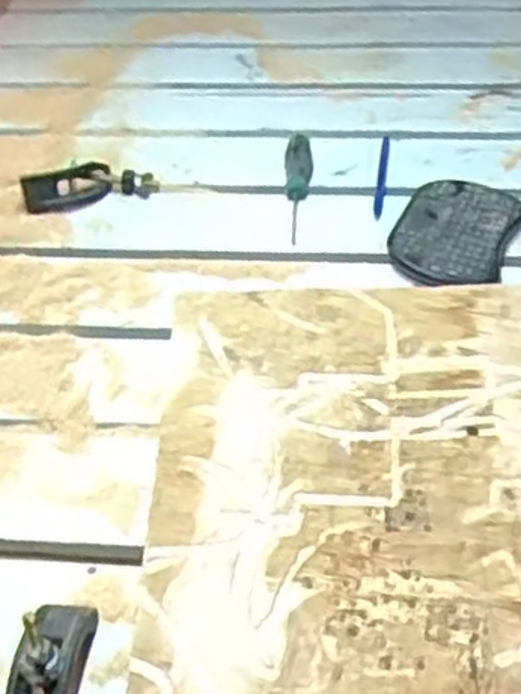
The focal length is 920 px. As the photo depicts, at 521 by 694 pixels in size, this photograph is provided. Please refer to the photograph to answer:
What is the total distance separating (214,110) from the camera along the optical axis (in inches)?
37.75

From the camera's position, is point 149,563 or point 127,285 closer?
point 149,563

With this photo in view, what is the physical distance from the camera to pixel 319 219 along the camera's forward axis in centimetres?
82.2

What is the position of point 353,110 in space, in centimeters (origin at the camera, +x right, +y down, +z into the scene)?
(9.4, -24.0, 95.1)

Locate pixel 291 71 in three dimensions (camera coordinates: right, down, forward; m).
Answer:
(0.033, -0.302, 1.028)

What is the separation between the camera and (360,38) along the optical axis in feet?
3.526

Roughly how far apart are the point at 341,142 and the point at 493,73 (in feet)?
0.717

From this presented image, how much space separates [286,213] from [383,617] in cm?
44.6

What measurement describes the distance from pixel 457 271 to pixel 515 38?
45.9cm

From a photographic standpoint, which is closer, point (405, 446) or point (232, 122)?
point (405, 446)

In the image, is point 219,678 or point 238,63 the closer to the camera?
point 219,678

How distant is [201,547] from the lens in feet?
1.610

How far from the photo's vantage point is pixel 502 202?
0.808 m

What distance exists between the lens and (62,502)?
23.05 inches

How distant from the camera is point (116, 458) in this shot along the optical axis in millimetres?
612

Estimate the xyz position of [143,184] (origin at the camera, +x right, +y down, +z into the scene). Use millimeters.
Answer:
(-108, -150, 853)

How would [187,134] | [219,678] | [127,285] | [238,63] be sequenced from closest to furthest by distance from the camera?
[219,678]
[127,285]
[187,134]
[238,63]

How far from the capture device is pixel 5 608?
1.745ft

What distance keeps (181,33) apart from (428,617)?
0.838 meters

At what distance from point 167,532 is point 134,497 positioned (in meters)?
0.085

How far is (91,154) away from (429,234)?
351mm

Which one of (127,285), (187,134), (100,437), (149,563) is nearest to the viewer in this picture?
(149,563)

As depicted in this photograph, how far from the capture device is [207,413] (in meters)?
0.569
